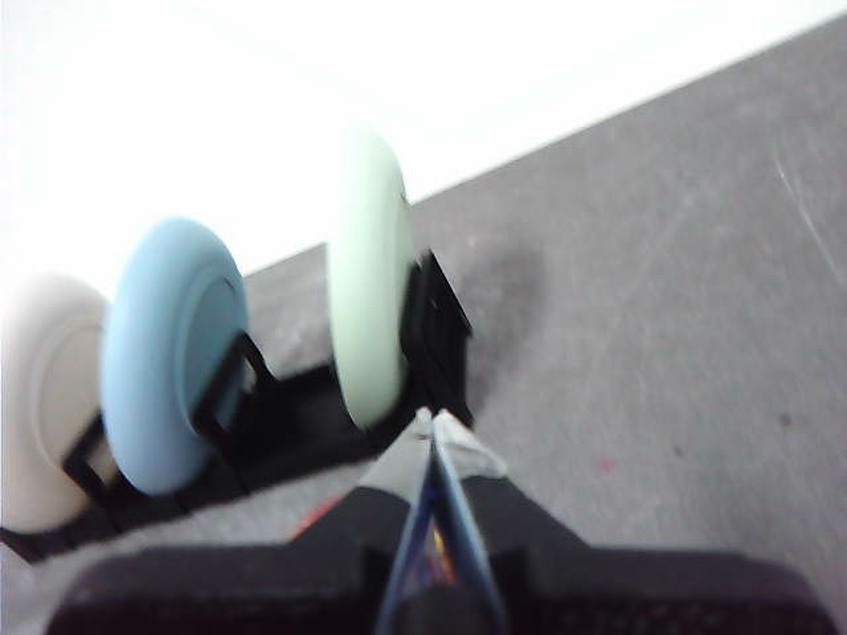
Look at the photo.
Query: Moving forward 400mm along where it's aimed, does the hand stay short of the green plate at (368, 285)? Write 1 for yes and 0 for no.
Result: 0
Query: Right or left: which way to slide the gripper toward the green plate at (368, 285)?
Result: left
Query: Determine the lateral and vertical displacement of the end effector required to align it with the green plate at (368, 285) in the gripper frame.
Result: 35mm left and 28mm down
